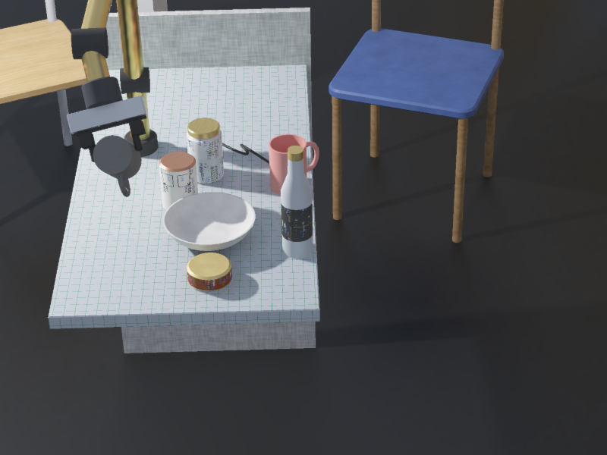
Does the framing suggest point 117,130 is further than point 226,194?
Yes

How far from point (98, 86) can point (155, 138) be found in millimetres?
618

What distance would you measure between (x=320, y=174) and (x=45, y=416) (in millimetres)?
1349

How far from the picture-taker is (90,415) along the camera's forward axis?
12.297ft

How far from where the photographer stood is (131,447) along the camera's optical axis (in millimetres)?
3646

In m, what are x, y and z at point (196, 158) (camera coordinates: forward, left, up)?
(2.994, 0.221, 0.142)

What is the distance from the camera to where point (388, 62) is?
432.0 cm

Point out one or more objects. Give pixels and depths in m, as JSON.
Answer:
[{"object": "bowl", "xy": [209, 221], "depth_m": 2.913}, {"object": "bottle", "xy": [297, 208], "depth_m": 2.742}]

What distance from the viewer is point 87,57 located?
252.8cm

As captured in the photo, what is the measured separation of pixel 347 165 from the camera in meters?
4.709

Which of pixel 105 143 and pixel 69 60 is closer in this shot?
pixel 105 143

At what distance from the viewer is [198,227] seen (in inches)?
114.08

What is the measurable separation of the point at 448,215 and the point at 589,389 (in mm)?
866

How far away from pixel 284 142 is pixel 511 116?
209.4cm

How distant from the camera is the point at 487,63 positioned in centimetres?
430.6

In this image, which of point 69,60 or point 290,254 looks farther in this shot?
point 69,60

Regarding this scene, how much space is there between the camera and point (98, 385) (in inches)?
151.29

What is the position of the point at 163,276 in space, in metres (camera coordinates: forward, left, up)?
(2.772, 0.268, -0.094)
